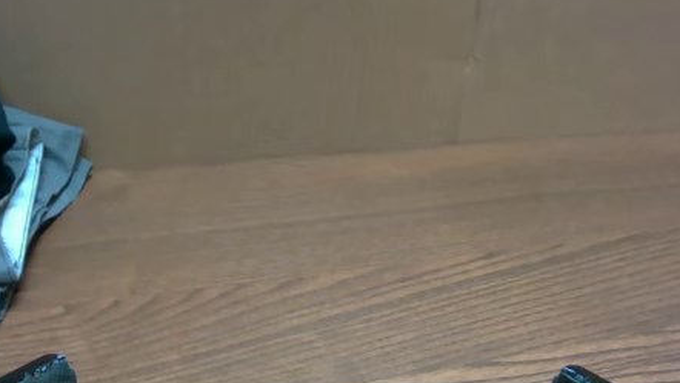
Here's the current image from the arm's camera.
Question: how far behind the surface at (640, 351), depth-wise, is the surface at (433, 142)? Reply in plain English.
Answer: It's 33.1 cm deeper.

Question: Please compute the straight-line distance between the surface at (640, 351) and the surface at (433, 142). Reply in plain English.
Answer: About 38.7 cm.

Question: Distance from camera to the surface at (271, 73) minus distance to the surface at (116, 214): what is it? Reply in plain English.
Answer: The surface at (271, 73) sits 9.0 cm further back.

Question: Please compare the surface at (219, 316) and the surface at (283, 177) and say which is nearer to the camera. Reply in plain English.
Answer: Going with the surface at (219, 316).

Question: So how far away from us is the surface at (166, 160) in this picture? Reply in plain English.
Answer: It's 58.7 cm away.

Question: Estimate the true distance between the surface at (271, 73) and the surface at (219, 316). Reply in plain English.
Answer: ~31.2 cm

